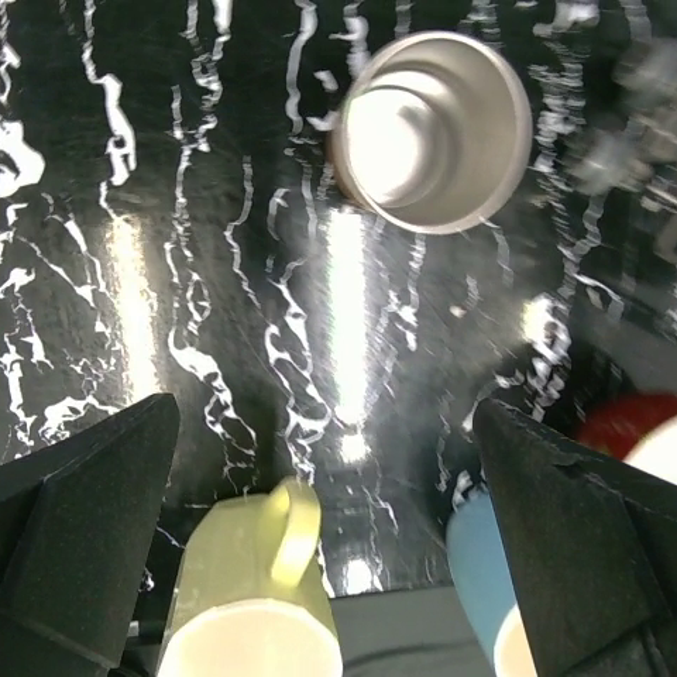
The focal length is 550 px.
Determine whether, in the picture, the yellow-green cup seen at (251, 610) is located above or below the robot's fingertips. below
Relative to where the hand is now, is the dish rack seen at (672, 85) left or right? right
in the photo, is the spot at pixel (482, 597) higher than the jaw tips no
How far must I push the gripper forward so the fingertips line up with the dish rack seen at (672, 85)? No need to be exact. 8 in
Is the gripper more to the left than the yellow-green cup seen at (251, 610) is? no
